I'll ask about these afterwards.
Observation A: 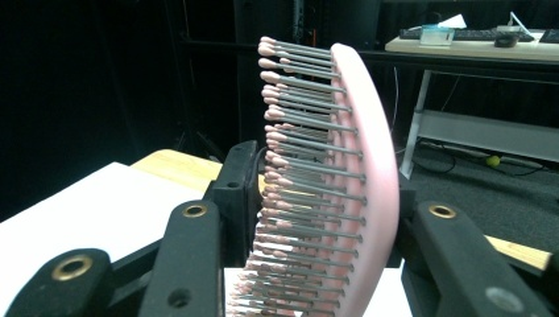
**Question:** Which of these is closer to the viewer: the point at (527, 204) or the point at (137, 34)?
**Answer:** The point at (137, 34).

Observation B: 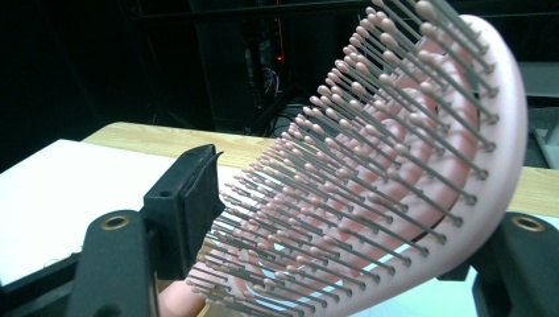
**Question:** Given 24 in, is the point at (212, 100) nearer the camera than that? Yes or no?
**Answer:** No.

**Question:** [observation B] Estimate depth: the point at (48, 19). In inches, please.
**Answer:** Approximately 40.8 in.

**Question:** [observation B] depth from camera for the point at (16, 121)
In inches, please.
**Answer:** Approximately 38.9 in.

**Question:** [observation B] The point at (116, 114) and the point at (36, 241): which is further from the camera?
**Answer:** The point at (116, 114).

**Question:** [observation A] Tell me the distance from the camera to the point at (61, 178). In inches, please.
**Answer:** Approximately 42.4 in.

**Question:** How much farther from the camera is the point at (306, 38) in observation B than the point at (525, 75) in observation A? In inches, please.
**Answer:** 34.6 in.

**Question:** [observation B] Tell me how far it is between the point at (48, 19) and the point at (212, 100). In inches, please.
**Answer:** Approximately 26.0 in.

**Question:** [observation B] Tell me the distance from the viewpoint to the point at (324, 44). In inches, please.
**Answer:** Approximately 58.3 in.

